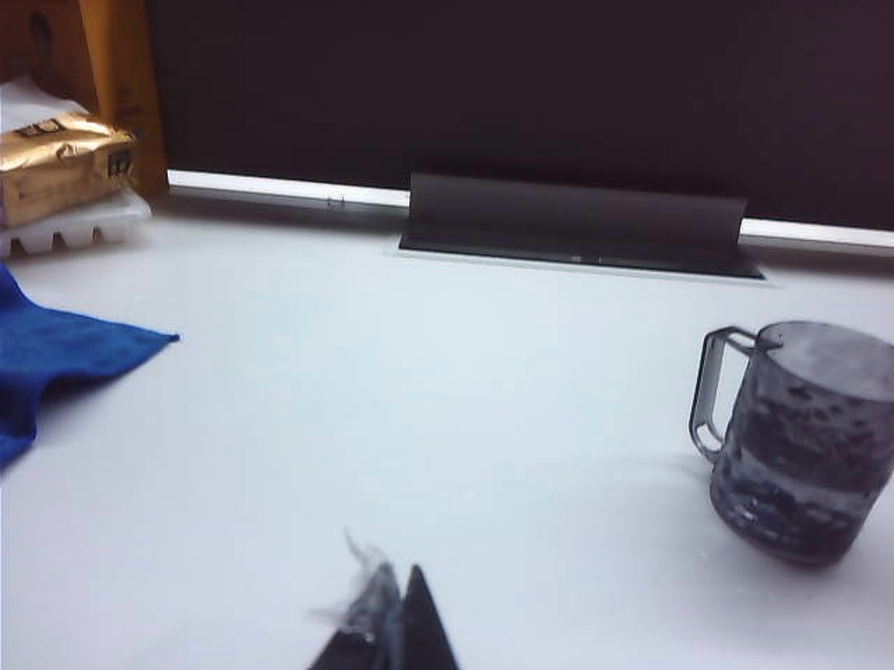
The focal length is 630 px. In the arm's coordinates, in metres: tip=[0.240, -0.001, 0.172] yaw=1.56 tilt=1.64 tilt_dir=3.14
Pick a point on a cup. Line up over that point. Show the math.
Cup: pixel (803, 440)
Going straight down, the gripper lands: below the picture
Gap right in the picture ≈ 0.165 m
Gap up in the picture ≈ 0.171 m
Picture right, in the arm's axes = (cos(yaw), sin(yaw)) = (cos(1.56), sin(1.56)) = (0.011, 1.000)
Picture up, in the arm's axes = (-sin(yaw), cos(yaw)) = (-1.000, 0.011)
Move = gap right · picture right + gap up · picture up = 0.165 · (0.011, 1.000) + 0.171 · (-1.000, 0.011) = (-0.169, 0.167) m
Target = tip + move = (0.240, -0.001) + (-0.169, 0.167) = (0.071, 0.166) m
Length of the move = √((-0.169)² + 0.167²) = 0.238 m
Lined up to begin with (within 0.02 m)? 0.238 ≥ 0.02, so no
